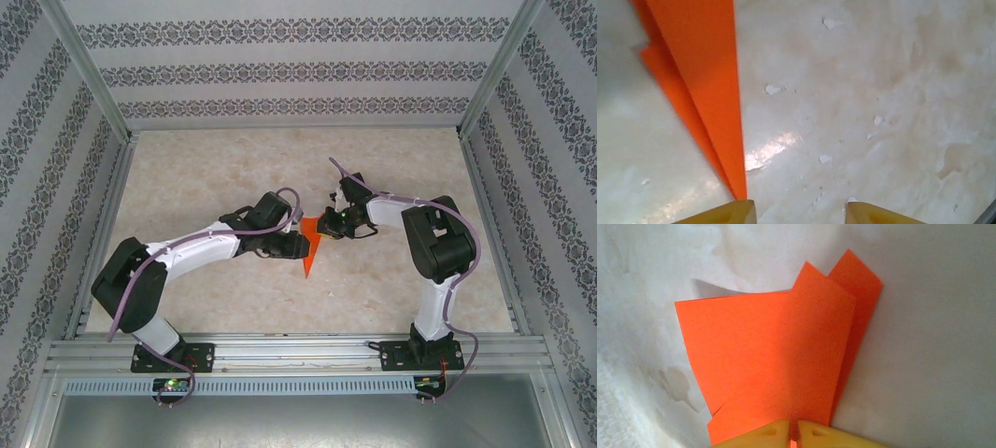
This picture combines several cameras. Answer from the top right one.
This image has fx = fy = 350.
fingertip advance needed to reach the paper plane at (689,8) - 83 millimeters.
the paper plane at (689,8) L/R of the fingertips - Left.
